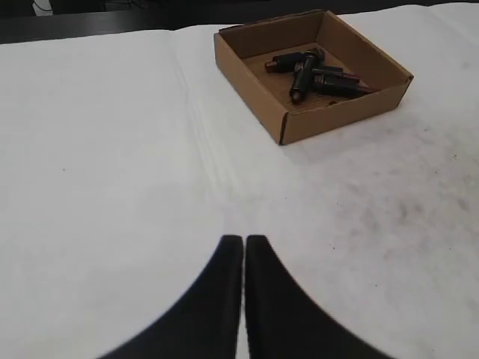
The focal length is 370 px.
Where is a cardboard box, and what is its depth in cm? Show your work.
Location: (245, 46)
Opposite edges: (237, 92), (376, 47)
Size in pixels = sqrt((376 - 237)^2 + (92 - 47)^2) = 146 px
True size ≈ 16.0 cm
Distance from the camera = focal length * true size / size in pixels = 370 * 16.0 / 146 = 40.5 cm
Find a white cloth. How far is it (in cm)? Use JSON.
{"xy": [137, 158], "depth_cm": 32.6}
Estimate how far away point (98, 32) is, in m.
0.470
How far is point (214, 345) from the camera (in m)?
0.062
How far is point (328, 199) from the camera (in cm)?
30.8
